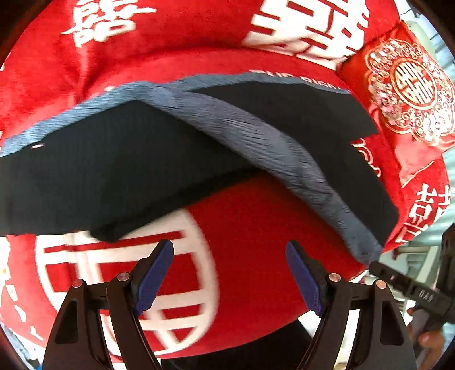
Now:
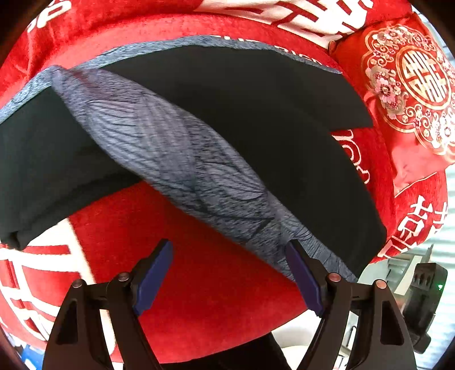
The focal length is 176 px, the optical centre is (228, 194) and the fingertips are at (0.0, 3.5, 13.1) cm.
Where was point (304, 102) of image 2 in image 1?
[330, 123]
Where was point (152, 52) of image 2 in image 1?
[227, 85]
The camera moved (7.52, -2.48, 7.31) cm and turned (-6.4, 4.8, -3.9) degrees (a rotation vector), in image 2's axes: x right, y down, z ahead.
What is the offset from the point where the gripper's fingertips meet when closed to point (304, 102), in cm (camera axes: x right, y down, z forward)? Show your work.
Same point in image 1: (330, 123)
Lens distortion: too large to triangulate
Estimated depth: about 18.0 cm
Right of the camera: about 9.4 cm
Down from the camera: about -11.3 cm
From the fingertips = (right, down, depth) - fingertips = (9.4, -11.3, 18.0) - (0.0, 3.5, 13.1) = (9.4, -14.8, 4.9) cm
Would the fingertips close on that exact spot? no
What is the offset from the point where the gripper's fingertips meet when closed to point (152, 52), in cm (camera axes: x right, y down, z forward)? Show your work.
Same point in image 1: (227, 85)
Lens distortion: too large to triangulate
Estimated depth: about 13.3 cm
Right of the camera: about -8.3 cm
Down from the camera: about -15.6 cm
From the fingertips = (right, down, depth) - fingertips = (-8.3, -15.6, 13.3) - (0.0, 3.5, 13.1) = (-8.3, -19.1, 0.2) cm
Would the fingertips close on that exact spot? no
